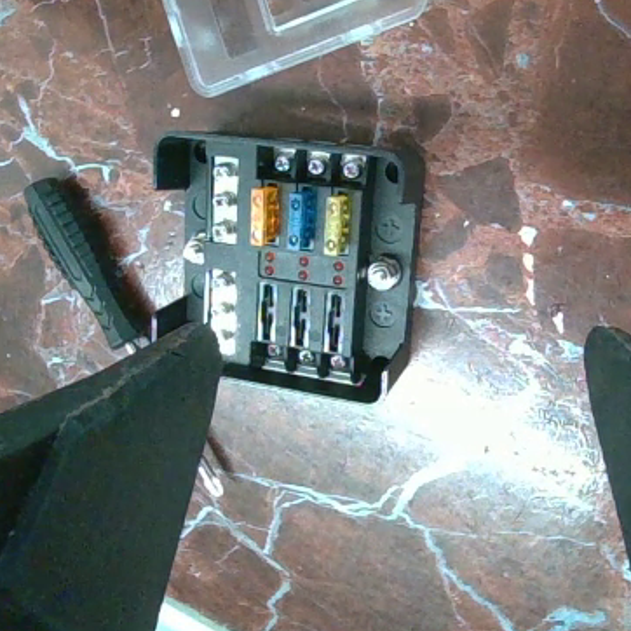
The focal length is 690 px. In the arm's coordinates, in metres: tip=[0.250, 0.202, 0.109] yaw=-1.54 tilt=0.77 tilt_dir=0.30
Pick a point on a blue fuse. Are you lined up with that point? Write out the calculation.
Blue fuse: pixel (302, 201)
Going straight down, the gripper lands at: (459, 268)
Offset right in the image ≈ -0.045 m
Offset up in the image ≈ 0.025 m
Image right, in the arm's axes = (cos(yaw), sin(yaw)) = (cos(-1.54), sin(-1.54)) = (0.031, -1.000)
Image up, in the arm's axes = (-sin(yaw), cos(yaw)) = (1.000, 0.031)
Move = offset right * image right + offset up * image up = -0.045 * (0.031, -1.000) + 0.025 * (1.000, 0.031) = (0.024, 0.046) m
Target = tip + move = (0.250, 0.202) + (0.024, 0.046) = (0.274, 0.248) m
Distance to move = sqrt(0.024^2 + 0.046^2) = 0.052 m
Lined up (within 0.02 m)? 0.052 >= 0.02, so no
